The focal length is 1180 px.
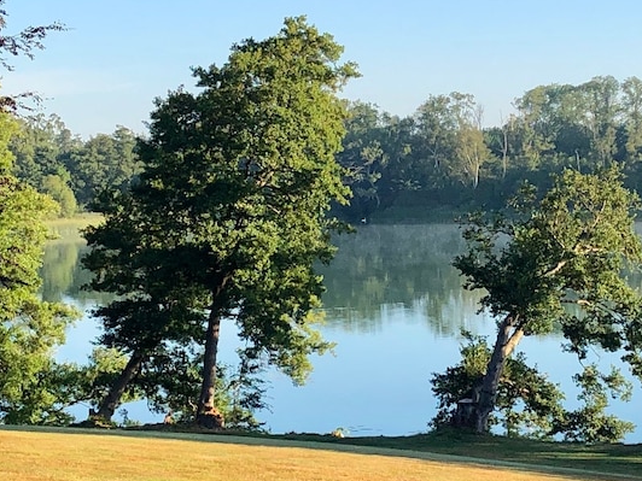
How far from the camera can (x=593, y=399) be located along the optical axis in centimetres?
4082

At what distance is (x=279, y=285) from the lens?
36647mm

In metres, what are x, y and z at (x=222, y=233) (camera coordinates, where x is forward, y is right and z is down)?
(36.14, -2.92, -0.21)

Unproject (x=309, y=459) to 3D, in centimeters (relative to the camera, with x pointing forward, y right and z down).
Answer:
(1854, -17, 342)

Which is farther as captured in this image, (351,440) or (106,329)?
(106,329)

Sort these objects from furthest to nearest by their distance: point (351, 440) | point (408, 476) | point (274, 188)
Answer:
point (274, 188), point (351, 440), point (408, 476)

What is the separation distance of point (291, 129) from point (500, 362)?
1018 cm

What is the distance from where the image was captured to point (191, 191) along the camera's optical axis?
36.9 m

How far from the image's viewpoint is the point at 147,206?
123 ft

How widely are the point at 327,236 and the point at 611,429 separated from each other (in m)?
11.6

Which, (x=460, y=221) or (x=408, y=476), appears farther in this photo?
(x=460, y=221)

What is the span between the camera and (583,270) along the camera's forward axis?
38.5 m

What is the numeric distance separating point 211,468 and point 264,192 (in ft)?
72.7

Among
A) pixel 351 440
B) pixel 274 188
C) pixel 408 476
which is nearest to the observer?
pixel 408 476

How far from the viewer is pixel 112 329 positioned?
128 ft

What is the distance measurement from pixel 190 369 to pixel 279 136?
8.90 metres

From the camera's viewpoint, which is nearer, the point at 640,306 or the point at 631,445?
the point at 631,445

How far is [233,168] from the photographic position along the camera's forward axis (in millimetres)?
37168

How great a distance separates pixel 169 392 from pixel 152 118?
30.3 ft

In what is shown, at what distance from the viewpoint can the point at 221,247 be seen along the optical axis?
3570 centimetres

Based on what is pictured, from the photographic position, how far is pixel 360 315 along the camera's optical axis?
69.1 metres

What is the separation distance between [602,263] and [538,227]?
2456mm

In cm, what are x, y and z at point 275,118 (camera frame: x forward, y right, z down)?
(3733, -138, -380)
